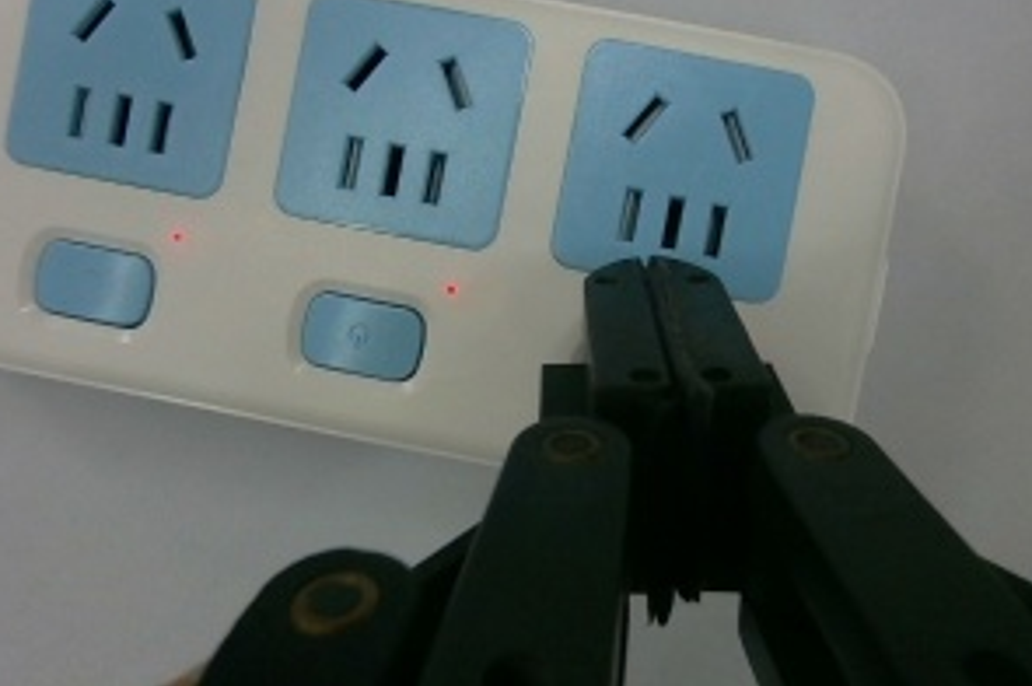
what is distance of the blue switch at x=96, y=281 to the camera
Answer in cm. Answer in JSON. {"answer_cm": 11}
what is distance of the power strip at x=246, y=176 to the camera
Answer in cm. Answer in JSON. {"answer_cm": 11}
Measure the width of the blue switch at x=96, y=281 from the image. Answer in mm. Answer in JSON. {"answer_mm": 12}
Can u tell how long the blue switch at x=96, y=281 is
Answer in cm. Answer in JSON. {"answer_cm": 2}
